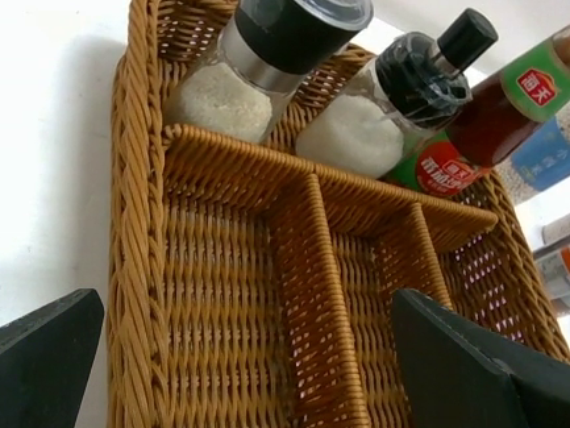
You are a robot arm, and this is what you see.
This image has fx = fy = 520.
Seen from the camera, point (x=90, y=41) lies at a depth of 335 millimetres.
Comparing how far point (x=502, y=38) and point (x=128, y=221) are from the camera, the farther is point (x=502, y=38).
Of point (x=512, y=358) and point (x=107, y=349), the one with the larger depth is point (x=107, y=349).
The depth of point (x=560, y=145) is 463 millimetres.
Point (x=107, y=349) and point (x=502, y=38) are 642 millimetres apart.
